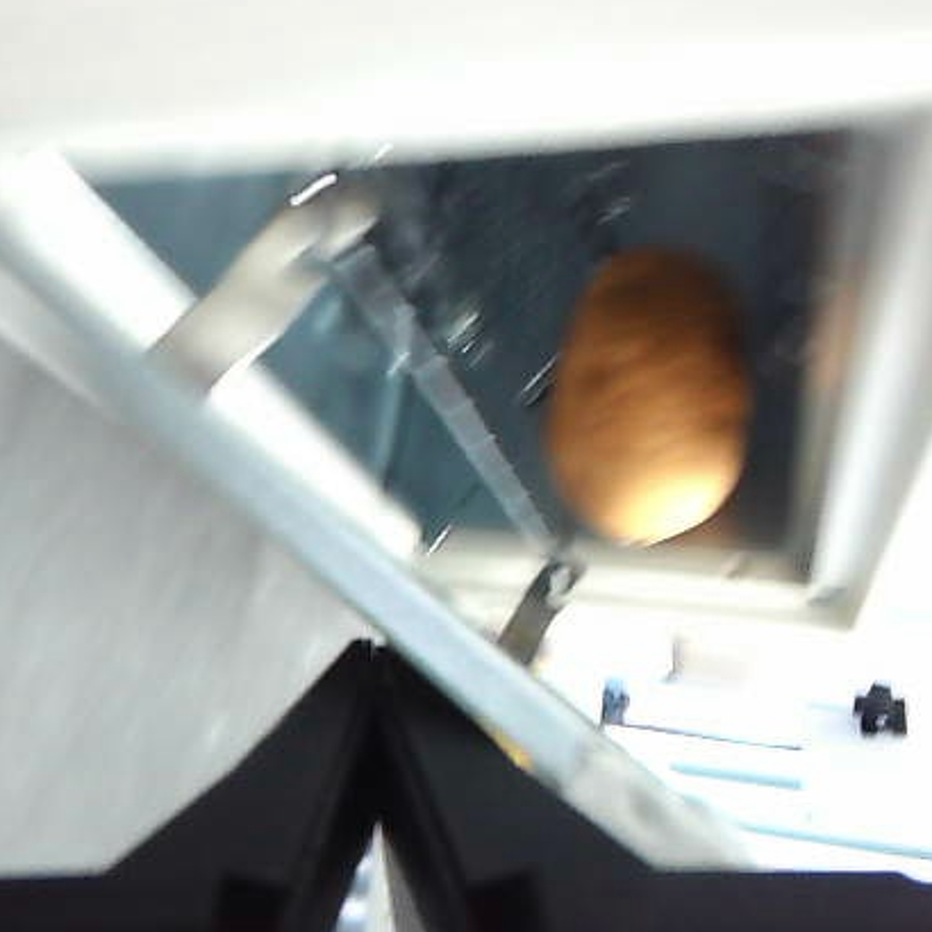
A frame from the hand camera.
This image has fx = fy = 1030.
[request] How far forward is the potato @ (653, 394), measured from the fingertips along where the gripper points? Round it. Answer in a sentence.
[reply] The approach depth from the fingertips to the potato @ (653, 394) is about 17 centimetres.
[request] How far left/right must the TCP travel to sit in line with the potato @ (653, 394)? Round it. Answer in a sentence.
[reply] Seen from the wrist camera, the potato @ (653, 394) is offset from the fingertips by 8 centimetres to the right.
